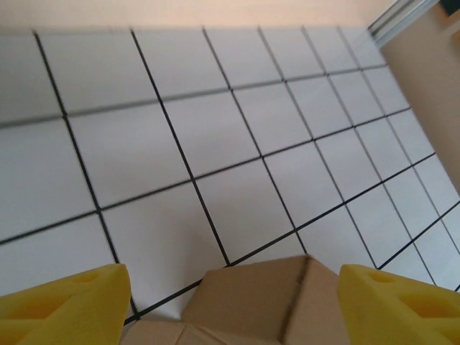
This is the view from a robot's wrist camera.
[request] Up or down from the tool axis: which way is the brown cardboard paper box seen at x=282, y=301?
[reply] down
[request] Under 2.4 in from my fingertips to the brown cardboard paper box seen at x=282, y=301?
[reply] no
